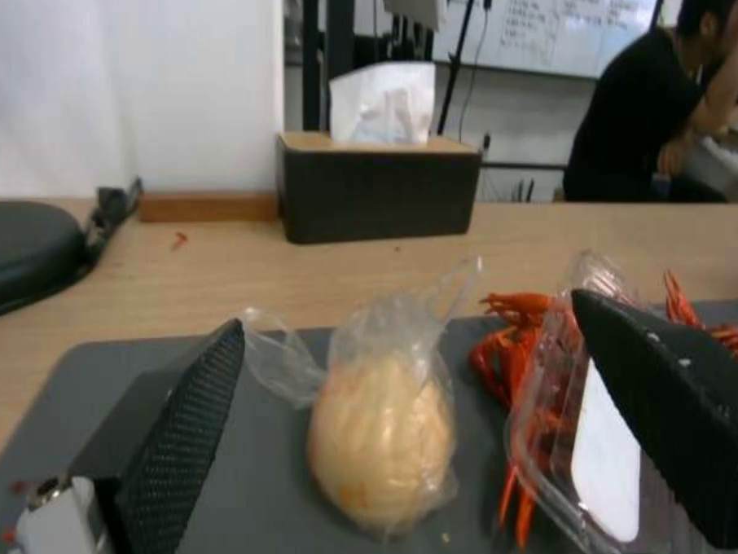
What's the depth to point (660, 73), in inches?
58.0

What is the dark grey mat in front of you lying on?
A light wooden table

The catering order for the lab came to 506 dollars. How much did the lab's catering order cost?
The catering order cost 506 dollars.

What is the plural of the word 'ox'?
Oxen

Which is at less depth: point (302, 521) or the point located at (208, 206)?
point (302, 521)

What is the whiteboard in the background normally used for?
It is used for writing notes that can be wiped off later.

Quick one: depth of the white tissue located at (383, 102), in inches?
18.4

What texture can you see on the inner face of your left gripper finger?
It has a fine, grid-like texture of small raised bumps.

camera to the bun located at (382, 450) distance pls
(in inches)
7.2

